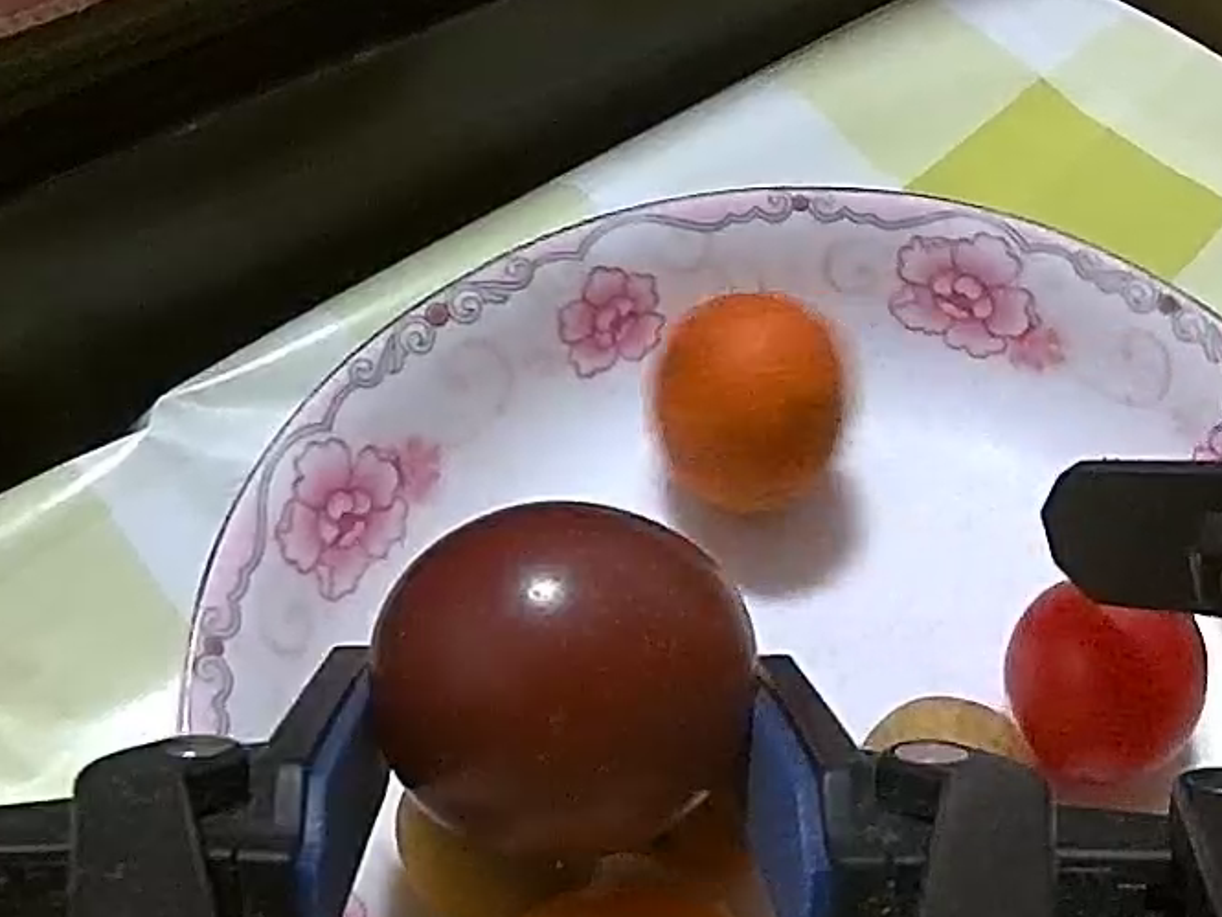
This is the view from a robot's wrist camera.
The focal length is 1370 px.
1. Cropping slivers off the image's upper edge, which object is lost sooner, the blurred orange fruit near [746, 399] or the dark red-brown tomato near [563, 675]?
the blurred orange fruit
2. If the photo is trimmed a little at a time from the bottom, which of the blurred orange fruit near [746, 399] or the red cherry tomato near [1105, 680] gets cut off first?
the red cherry tomato
3. If the box drawn around the blurred orange fruit near [746, 399] is expanded until it covers the red cherry tomato near [1105, 680] too, which vertical edge of the box stays where it was, the right or left one?
left
4. For a person standing opposite the camera and facing it, which side of the dark red-brown tomato near [563, 675] is the red cherry tomato near [1105, 680] on from their point of view, left or right?
left
